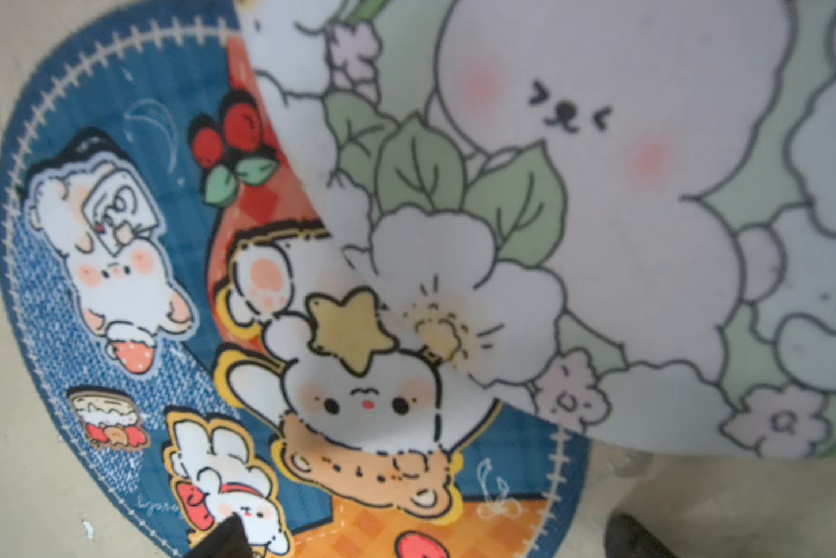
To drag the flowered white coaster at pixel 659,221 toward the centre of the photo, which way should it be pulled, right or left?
Left.
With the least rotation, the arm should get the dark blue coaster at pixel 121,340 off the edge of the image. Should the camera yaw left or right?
Right.
